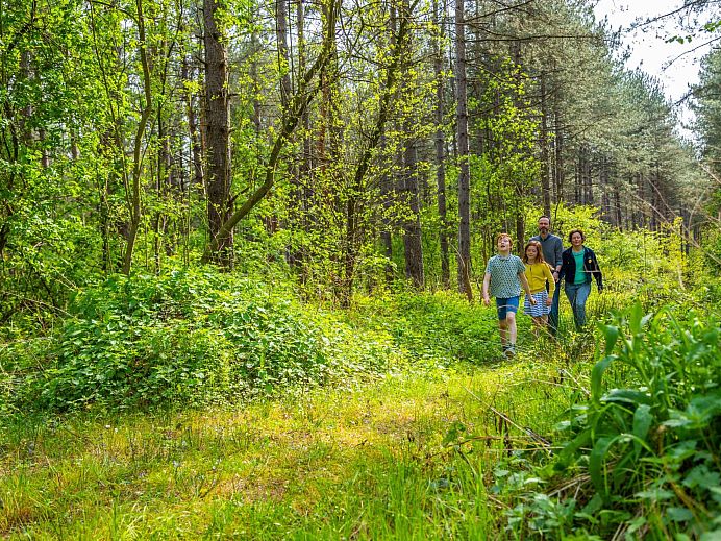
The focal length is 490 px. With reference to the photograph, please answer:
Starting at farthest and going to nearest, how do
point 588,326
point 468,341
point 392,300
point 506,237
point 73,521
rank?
1. point 392,300
2. point 468,341
3. point 506,237
4. point 588,326
5. point 73,521

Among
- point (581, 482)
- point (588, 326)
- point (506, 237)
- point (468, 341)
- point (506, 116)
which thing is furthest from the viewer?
point (506, 116)

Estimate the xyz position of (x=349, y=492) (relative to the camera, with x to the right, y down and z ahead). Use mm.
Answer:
(-63, 1283, 2856)

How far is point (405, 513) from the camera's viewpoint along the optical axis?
2.42 m

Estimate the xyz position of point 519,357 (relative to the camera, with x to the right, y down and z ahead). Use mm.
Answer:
(2040, 1110, 6329)

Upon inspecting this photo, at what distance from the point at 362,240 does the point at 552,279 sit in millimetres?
5013

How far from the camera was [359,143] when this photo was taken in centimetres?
1200

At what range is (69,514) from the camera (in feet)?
9.45

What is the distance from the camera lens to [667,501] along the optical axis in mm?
1592

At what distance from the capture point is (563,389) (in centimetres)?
368

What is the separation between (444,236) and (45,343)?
17730 mm

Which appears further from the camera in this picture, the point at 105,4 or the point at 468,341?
the point at 468,341

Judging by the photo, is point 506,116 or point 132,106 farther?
point 506,116

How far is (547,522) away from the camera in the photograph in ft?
5.80

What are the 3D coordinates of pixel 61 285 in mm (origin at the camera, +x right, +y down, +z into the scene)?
(-5626, 275, 9343)

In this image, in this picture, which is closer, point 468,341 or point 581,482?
point 581,482

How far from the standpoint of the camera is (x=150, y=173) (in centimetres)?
1109

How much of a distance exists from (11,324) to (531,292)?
886 centimetres

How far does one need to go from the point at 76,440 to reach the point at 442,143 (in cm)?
1630

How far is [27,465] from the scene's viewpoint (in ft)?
12.1

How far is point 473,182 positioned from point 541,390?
17.6 m

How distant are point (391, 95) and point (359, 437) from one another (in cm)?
917

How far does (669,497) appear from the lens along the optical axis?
1561 mm
